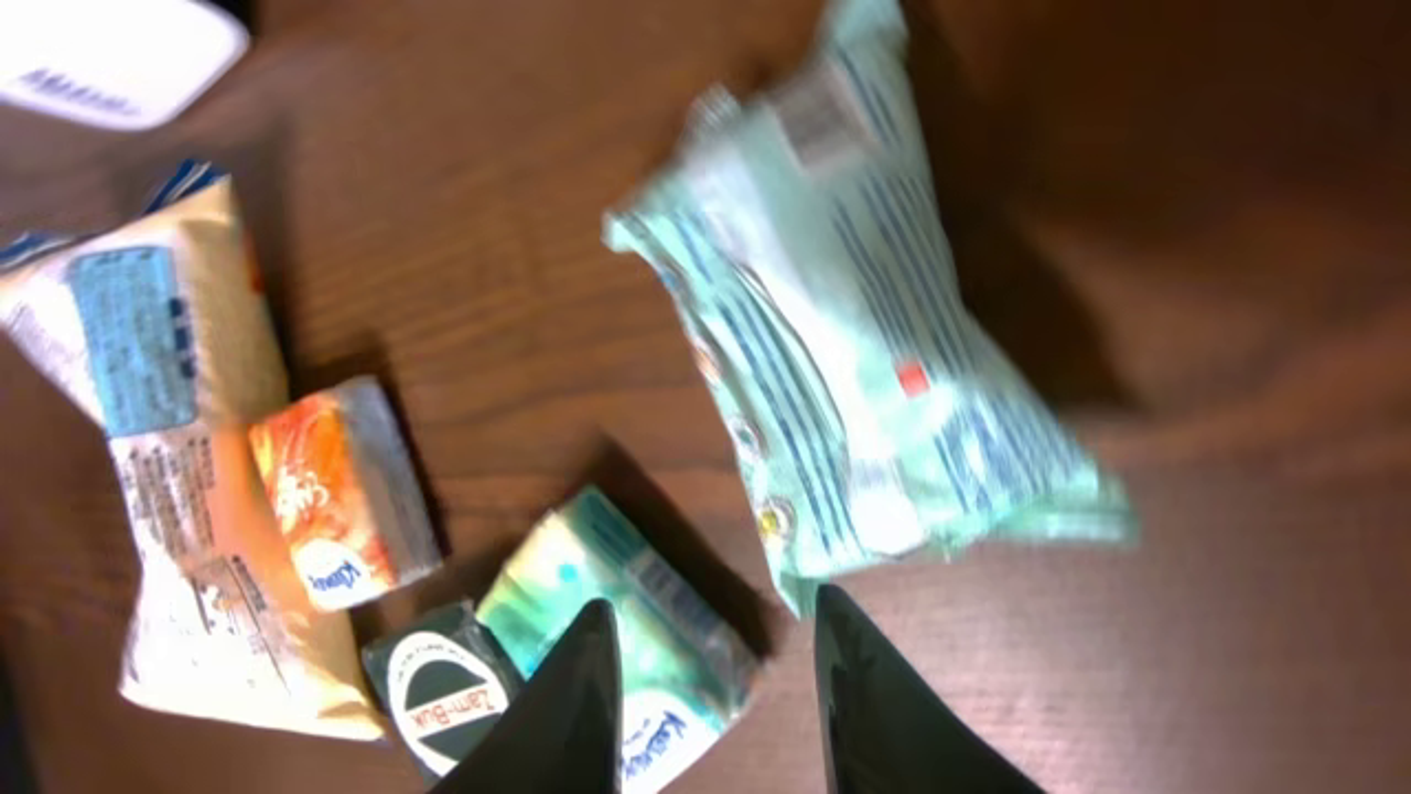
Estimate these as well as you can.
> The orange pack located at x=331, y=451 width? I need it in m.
~0.047 m
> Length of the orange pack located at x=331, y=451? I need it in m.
~0.069 m
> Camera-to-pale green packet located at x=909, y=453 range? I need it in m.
~0.138 m
